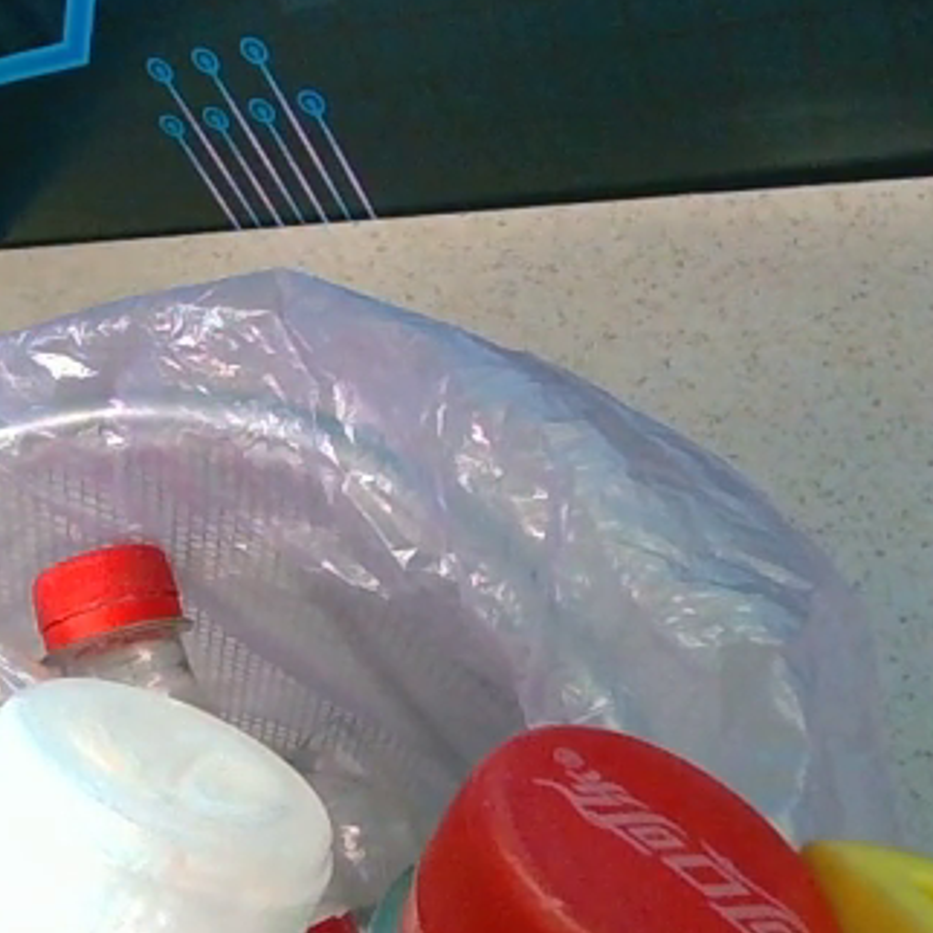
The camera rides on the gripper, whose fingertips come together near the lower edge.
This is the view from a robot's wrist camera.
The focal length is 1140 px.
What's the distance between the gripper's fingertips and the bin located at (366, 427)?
About 3.4 in.
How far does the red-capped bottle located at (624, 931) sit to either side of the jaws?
Right 0.7 in.
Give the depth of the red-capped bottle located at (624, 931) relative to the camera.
About 3.1 in.
